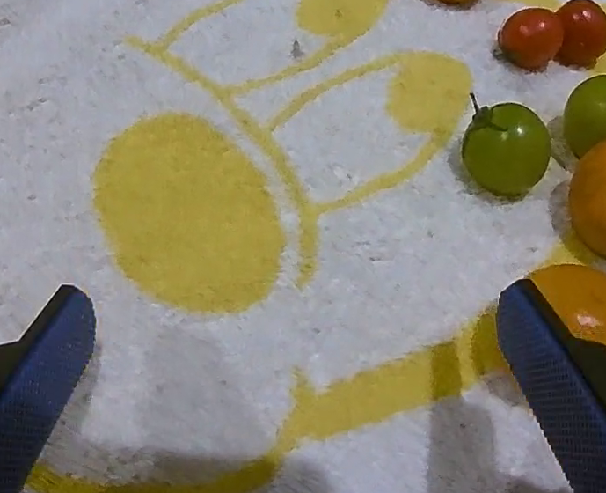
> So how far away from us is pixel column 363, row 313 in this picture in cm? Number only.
15.2
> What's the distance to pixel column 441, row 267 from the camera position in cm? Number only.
16.1
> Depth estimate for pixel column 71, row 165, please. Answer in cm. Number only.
16.6
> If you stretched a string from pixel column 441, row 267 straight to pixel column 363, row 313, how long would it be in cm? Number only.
2.9
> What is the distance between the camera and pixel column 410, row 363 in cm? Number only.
14.6
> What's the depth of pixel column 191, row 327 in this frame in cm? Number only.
14.5
